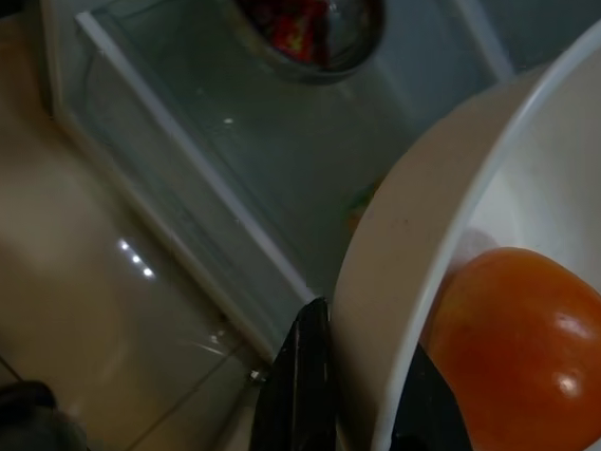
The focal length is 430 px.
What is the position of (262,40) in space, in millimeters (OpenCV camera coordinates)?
(-37, -179, 416)

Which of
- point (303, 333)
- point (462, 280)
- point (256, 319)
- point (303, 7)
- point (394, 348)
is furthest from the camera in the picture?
point (256, 319)

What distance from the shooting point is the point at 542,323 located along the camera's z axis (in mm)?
108

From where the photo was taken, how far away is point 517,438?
10.8cm

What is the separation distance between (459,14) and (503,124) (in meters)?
0.513

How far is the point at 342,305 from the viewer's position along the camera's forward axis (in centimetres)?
8.3

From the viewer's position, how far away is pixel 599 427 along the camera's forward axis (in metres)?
0.106

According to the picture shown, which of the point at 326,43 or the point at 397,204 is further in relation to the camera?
the point at 326,43

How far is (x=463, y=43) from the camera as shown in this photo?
522 mm

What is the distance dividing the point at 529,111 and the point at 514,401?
0.078 meters

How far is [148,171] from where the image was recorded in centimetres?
55.0

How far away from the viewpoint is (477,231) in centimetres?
14.6

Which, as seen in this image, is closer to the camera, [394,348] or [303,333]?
[394,348]

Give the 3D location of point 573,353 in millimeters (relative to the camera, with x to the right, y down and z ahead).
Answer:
(68, 32, 105)

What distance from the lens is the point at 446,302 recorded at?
0.125 metres

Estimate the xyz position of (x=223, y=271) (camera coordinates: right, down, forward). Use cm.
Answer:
(-10.5, 6.3, 58.6)

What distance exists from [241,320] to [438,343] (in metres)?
0.540

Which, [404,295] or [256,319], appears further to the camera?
[256,319]

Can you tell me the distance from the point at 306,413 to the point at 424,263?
30mm

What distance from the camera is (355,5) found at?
44.7 cm

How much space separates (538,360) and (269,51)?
0.384 m

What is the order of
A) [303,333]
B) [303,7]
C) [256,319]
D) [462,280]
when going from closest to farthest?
[303,333] < [462,280] < [303,7] < [256,319]

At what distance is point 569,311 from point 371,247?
0.217 feet
